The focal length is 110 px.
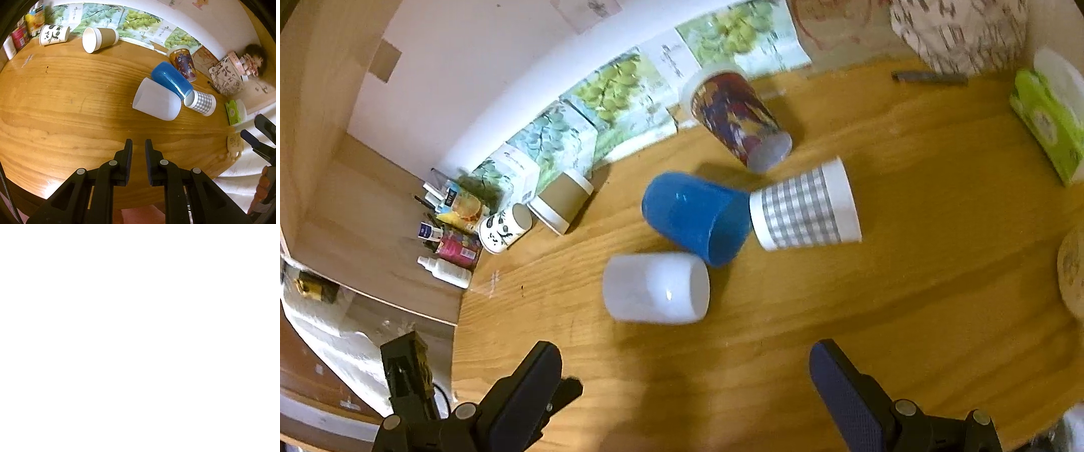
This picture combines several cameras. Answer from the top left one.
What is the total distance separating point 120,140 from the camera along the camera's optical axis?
0.192m

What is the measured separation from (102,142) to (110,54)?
0.225 metres

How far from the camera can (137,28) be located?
1.024 ft

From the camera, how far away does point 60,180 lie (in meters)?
0.122

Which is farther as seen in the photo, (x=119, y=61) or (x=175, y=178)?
(x=119, y=61)

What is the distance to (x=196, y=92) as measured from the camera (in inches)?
9.72

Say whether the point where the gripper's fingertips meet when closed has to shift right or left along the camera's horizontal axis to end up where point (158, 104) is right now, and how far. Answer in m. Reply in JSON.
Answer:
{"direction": "right", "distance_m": 0.037}

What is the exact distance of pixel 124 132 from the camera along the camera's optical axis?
199mm

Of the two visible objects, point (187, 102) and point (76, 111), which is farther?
point (187, 102)

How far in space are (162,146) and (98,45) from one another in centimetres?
27.8

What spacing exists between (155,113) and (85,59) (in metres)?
0.215

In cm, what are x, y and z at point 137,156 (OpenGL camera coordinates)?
(-0.2, -8.1, -19.3)

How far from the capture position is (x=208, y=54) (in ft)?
1.252

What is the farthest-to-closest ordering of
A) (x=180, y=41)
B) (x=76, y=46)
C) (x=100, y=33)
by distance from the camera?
(x=180, y=41)
(x=76, y=46)
(x=100, y=33)

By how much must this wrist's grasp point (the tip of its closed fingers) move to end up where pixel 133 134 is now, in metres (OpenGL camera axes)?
(-0.008, -0.003, -0.074)

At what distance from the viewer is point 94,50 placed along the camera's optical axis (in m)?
0.204

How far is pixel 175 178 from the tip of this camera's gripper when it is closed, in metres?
0.076

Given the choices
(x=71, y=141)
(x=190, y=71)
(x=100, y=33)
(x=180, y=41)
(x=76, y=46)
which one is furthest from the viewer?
(x=180, y=41)

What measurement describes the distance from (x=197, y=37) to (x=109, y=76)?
0.408m

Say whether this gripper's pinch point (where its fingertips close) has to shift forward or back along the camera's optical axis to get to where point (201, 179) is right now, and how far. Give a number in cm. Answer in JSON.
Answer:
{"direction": "back", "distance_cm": 7.6}

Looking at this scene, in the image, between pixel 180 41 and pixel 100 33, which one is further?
pixel 180 41

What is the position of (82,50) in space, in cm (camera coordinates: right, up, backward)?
(-14.9, 17.4, -21.8)

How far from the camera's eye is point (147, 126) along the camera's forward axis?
0.221 metres

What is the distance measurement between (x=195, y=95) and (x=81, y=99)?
26.6cm

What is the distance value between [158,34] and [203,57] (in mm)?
268

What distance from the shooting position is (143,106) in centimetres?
18.7

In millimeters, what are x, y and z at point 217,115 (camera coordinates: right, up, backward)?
(344, -2, -365)
